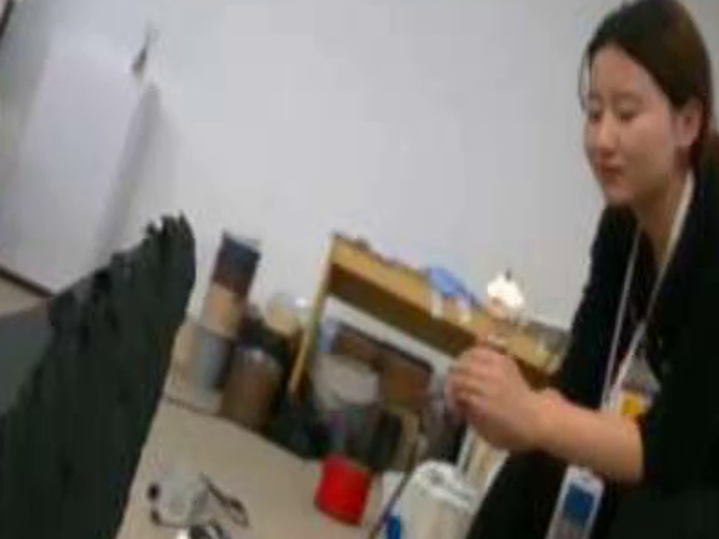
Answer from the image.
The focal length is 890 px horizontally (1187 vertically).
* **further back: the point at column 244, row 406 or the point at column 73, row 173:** The point at column 73, row 173
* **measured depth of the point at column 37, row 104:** 5.00 m
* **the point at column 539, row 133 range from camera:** 5.40 m
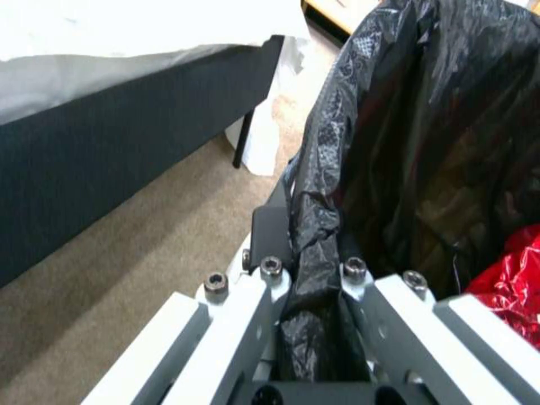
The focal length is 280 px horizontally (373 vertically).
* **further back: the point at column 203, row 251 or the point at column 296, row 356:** The point at column 203, row 251
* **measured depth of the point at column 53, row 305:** 0.51 m
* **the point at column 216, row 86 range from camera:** 0.55 m
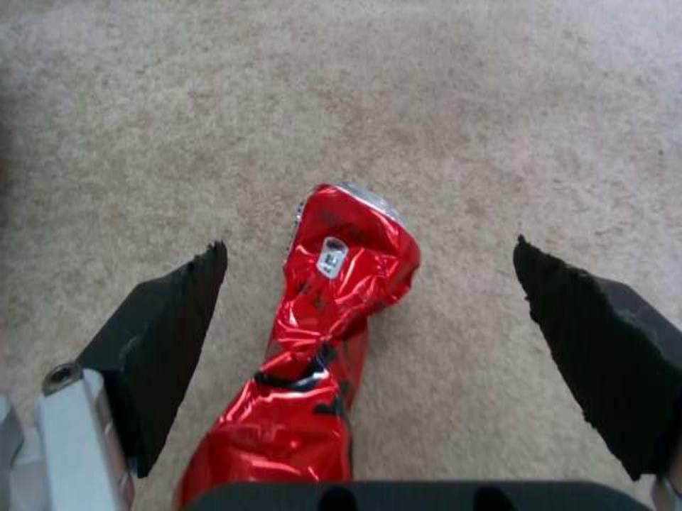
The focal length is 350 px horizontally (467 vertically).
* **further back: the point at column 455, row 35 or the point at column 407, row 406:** The point at column 455, row 35
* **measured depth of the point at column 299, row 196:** 0.22 m
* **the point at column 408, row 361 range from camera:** 0.17 m
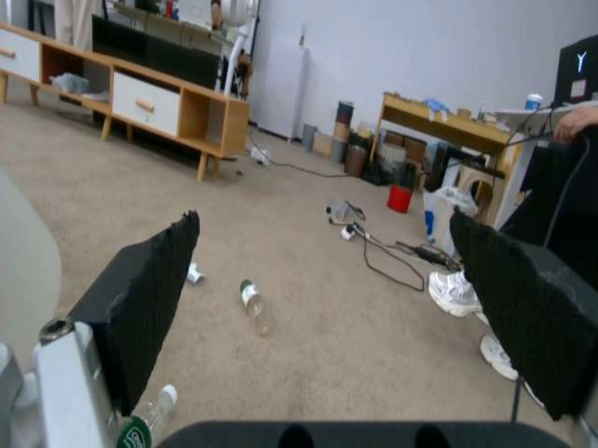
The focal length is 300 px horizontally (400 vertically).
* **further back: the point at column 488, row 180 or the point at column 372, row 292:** The point at column 488, row 180
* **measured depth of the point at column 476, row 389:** 0.91 m
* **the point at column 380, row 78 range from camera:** 4.40 m
